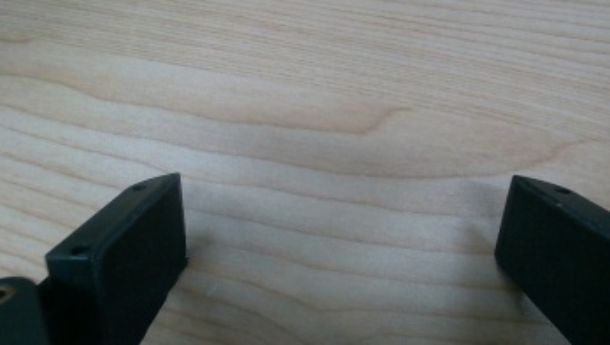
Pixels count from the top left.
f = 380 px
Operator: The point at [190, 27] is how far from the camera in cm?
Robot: 14.1 centimetres.
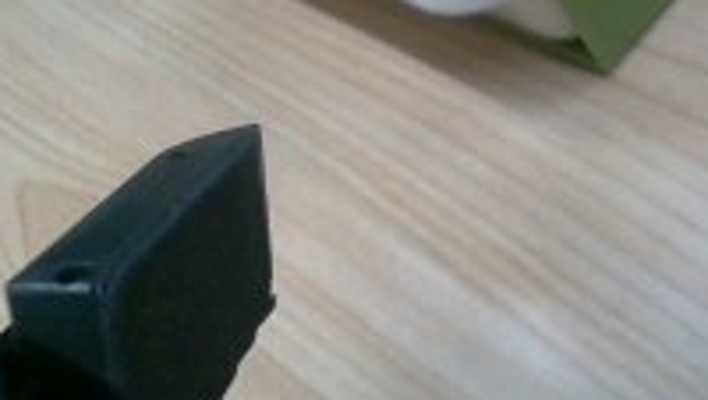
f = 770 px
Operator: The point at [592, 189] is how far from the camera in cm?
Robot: 16.9 centimetres.
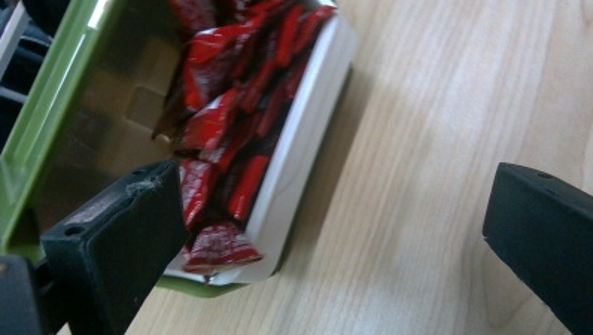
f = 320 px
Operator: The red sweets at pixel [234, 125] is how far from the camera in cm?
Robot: 13.1 centimetres.
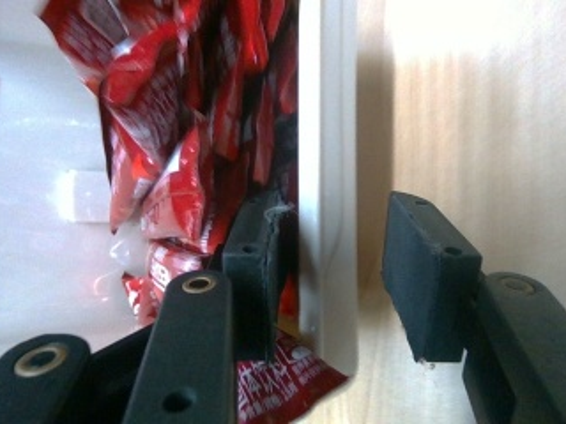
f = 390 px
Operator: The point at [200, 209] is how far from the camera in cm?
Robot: 9.4 centimetres.
